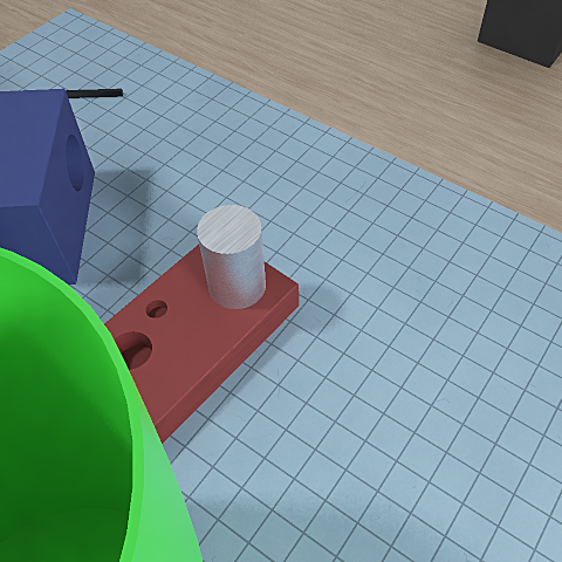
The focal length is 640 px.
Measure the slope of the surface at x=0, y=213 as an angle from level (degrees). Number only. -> 89
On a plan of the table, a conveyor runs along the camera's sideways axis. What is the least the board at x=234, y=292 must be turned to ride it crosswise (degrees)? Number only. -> 43
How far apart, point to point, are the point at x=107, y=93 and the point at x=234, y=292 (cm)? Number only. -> 19.2
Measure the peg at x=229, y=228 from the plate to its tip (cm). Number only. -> 3.9
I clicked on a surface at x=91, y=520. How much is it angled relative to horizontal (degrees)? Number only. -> 0
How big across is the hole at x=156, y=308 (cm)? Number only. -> 0.9
